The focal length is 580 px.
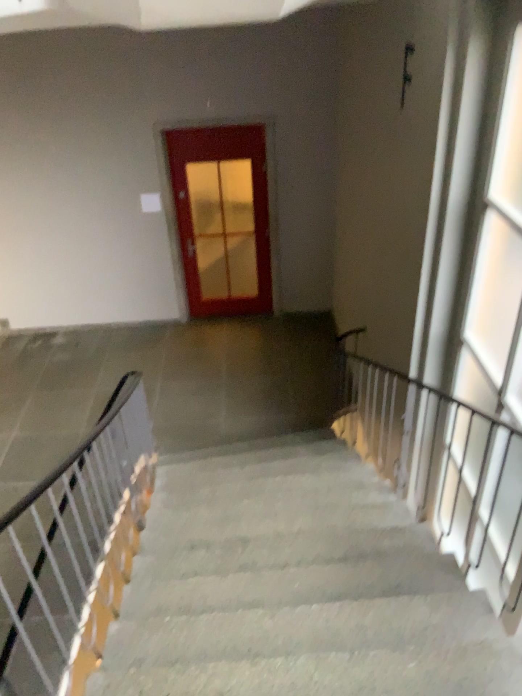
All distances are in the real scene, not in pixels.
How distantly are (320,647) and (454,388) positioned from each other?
186cm

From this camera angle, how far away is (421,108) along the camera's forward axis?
3678 millimetres

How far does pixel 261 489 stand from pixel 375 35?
321 cm

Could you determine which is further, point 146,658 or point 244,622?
point 244,622

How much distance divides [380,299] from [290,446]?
1434mm

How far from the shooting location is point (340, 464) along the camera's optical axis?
4414 millimetres

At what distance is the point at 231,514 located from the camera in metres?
3.61

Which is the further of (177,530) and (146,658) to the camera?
(177,530)

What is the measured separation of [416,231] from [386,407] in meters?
1.31

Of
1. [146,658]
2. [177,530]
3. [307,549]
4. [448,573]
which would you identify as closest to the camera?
[146,658]

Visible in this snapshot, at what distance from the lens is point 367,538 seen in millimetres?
3117

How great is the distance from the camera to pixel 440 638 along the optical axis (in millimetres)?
2230

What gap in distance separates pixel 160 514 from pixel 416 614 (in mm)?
1810

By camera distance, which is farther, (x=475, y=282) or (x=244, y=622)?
(x=475, y=282)

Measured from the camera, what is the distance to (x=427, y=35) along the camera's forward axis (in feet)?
11.3

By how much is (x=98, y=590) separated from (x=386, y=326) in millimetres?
2898

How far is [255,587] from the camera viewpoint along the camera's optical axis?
8.84 feet

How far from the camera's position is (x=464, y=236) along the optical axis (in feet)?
11.0

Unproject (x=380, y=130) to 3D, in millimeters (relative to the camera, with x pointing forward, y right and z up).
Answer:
(4000, 829, 1442)

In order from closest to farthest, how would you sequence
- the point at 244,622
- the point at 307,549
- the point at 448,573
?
the point at 244,622
the point at 448,573
the point at 307,549

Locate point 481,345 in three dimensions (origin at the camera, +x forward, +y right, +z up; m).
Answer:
(3.64, 1.38, -0.03)

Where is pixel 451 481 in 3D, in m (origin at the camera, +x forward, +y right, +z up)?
(3.02, 0.99, -0.73)

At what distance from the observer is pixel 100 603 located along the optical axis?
2318mm
